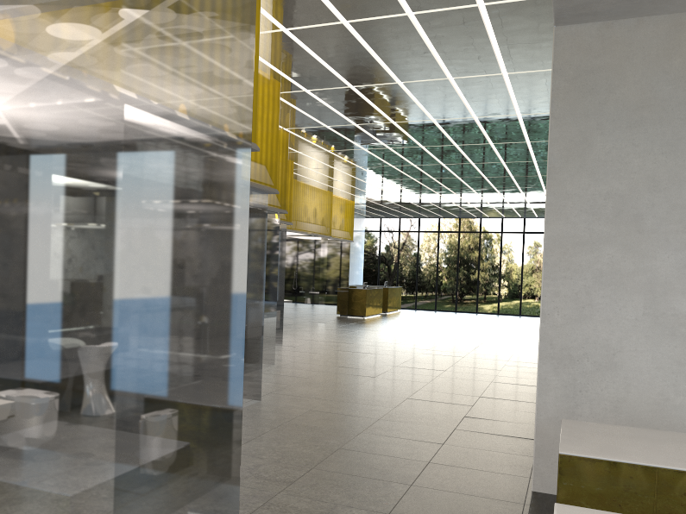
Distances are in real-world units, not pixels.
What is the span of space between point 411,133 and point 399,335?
11.9 metres

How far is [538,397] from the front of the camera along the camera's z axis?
9236mm

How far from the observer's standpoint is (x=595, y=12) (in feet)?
29.1

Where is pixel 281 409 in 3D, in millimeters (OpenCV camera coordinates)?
(-1073, 2682, 12979)

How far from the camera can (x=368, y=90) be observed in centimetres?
1452

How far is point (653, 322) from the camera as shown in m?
8.96

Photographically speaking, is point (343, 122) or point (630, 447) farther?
point (343, 122)

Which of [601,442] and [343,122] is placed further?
[343,122]

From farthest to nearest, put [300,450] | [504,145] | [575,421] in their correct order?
1. [504,145]
2. [300,450]
3. [575,421]

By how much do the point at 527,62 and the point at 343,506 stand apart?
26.5 ft

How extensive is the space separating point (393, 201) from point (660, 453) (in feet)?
104

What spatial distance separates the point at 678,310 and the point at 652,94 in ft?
7.72

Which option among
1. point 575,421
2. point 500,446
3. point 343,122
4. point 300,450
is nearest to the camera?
point 575,421

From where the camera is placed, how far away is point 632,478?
6.07 m

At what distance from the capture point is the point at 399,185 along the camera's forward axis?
3095cm

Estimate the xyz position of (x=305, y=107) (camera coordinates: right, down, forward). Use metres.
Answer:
(-0.82, -3.16, 15.97)

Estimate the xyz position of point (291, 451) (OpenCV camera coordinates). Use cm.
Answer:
(-70, 265, 1005)

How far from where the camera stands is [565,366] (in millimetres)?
9169

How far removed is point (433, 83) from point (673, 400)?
7.24 m

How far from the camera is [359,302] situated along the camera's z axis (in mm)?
39047

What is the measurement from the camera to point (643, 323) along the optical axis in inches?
354

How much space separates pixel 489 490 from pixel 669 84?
488 centimetres
